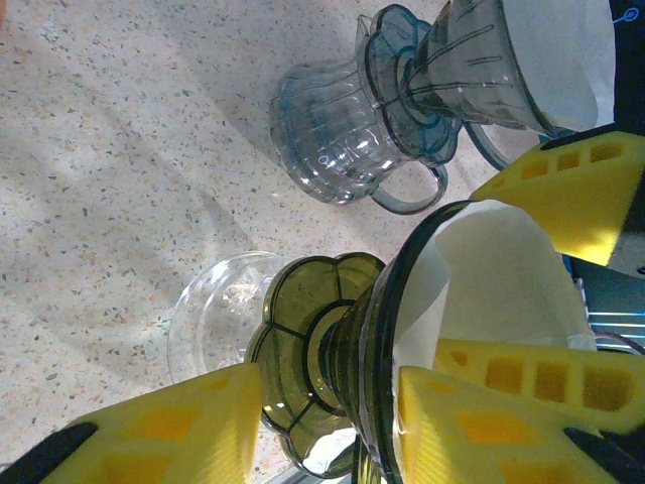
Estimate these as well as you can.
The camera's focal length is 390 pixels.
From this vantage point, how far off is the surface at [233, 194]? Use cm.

26.1 cm.

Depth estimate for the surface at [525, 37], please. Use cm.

15.2 cm.

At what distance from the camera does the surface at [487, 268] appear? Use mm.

134 mm.

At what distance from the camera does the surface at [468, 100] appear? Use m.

0.192 m.

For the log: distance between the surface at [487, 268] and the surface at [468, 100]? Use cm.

9.8 cm.

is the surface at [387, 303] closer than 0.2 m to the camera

Yes.

